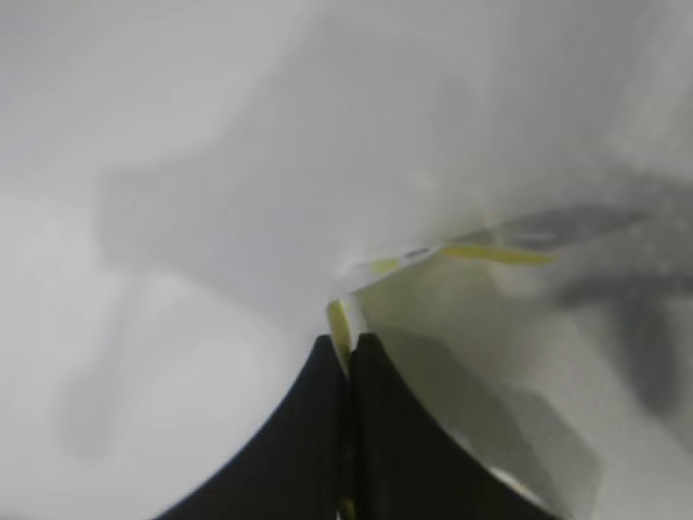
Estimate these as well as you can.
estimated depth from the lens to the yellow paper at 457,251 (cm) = 14
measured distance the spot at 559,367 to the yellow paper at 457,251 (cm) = 4
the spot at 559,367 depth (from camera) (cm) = 14
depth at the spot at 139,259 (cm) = 15
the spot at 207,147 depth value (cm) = 14
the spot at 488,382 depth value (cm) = 14
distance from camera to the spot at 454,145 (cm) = 13
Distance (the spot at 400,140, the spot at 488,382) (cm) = 7
